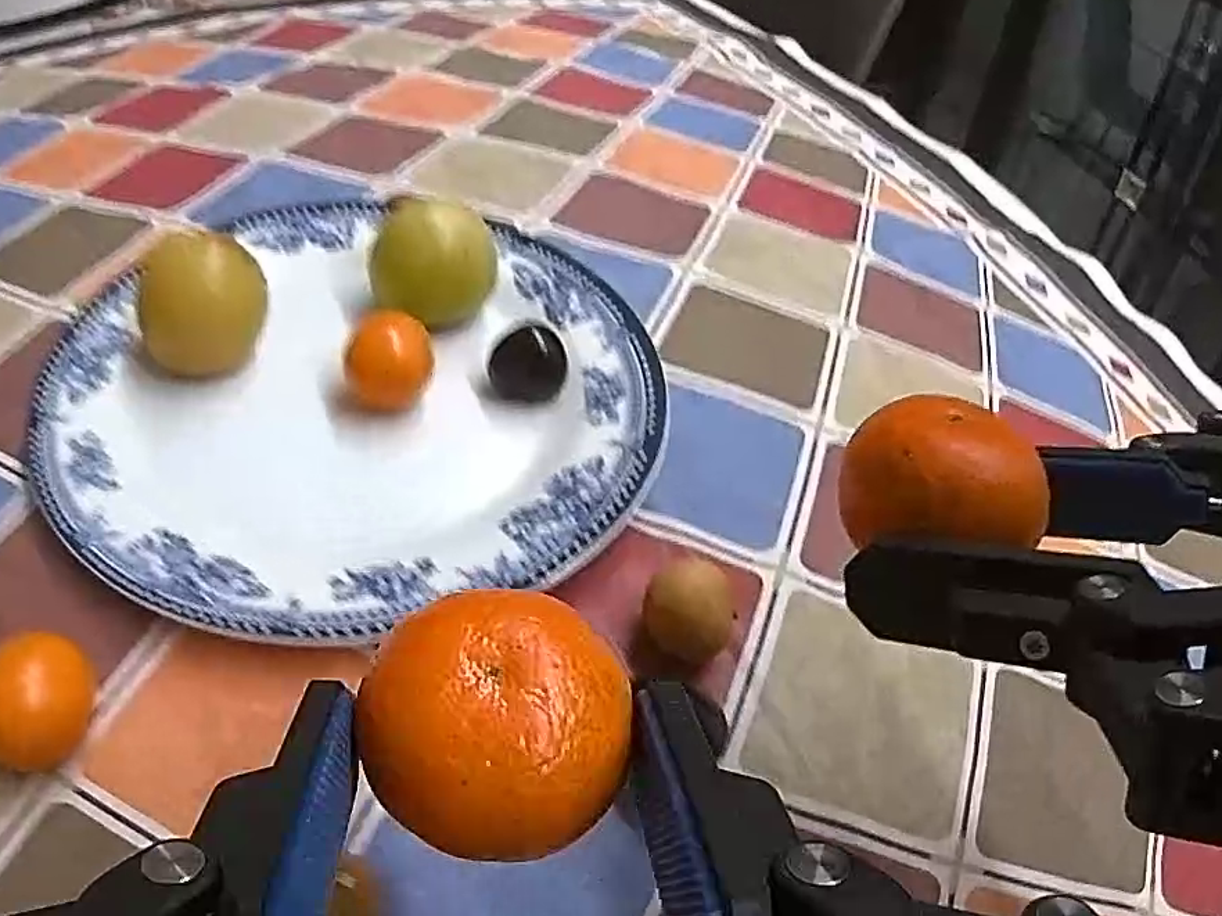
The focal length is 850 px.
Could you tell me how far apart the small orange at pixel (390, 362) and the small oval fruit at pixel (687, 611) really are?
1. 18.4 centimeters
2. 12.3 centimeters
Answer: 2
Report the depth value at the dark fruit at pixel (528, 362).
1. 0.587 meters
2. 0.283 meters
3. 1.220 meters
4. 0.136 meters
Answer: 2
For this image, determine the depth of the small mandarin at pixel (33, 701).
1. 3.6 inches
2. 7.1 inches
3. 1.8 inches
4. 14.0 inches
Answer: 2
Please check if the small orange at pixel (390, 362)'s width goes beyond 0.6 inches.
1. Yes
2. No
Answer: 1
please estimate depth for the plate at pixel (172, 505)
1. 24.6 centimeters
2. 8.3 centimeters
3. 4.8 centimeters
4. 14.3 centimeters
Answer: 1
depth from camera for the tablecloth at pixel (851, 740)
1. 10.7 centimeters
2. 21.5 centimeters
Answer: 2
